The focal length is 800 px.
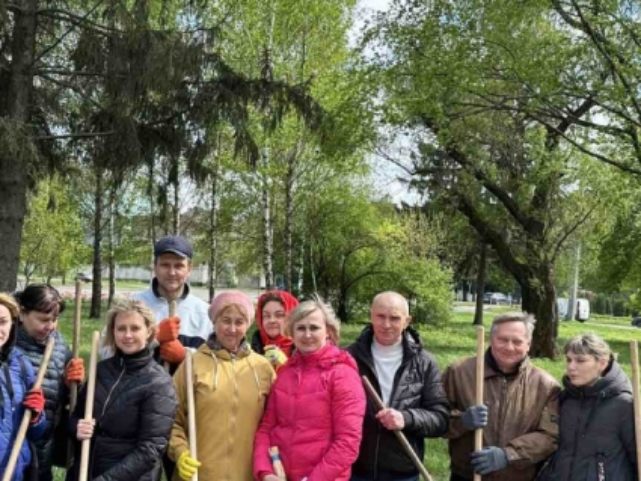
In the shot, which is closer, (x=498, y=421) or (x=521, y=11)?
(x=498, y=421)

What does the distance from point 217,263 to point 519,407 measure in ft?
105

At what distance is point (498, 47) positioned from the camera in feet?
39.5

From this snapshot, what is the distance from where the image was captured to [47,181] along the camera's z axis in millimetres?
11303

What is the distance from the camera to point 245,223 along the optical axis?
96.8 ft

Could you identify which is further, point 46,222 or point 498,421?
point 46,222

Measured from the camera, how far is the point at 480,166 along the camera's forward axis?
18818mm

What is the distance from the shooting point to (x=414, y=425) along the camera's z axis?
157 inches

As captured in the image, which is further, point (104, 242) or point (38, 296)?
point (104, 242)

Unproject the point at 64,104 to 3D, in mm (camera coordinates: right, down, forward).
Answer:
(-3560, -1886, 10928)

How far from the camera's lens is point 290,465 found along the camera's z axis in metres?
3.82

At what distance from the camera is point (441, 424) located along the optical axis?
4078mm

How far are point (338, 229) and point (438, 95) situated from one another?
16.7 m

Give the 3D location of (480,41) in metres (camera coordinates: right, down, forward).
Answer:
(2.36, -2.97, 12.49)

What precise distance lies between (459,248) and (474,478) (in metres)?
34.4

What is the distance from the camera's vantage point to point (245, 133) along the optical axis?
30.3 ft

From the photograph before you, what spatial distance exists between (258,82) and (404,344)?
5.63 metres

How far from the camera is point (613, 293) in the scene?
69532 millimetres

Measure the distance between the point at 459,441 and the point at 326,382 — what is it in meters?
0.86

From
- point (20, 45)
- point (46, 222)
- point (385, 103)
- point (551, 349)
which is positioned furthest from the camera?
point (46, 222)

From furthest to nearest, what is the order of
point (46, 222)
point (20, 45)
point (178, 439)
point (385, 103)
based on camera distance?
point (46, 222) > point (385, 103) > point (20, 45) > point (178, 439)

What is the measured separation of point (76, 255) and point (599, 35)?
27718 mm

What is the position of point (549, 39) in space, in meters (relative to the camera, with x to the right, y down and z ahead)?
(3.36, -2.96, 12.48)
